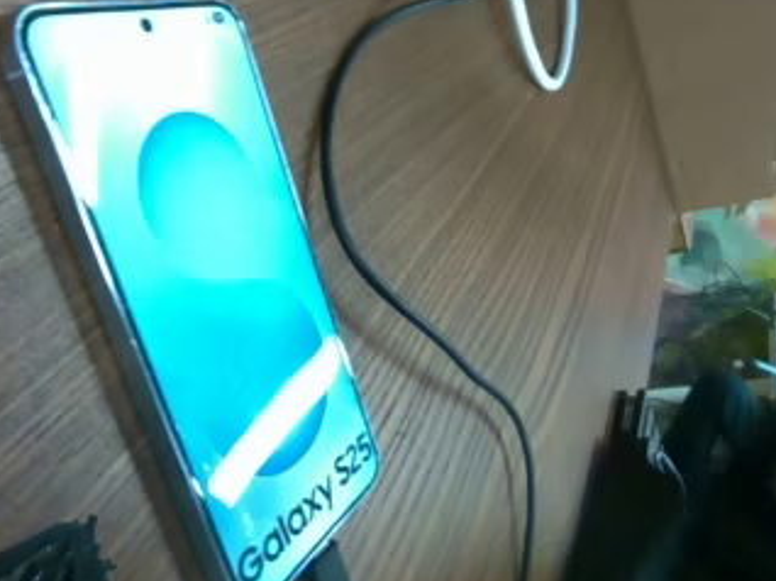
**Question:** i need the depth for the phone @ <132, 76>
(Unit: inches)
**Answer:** Around 6.9 inches.

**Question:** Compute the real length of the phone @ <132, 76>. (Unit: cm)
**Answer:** Around 14.3 centimetres.

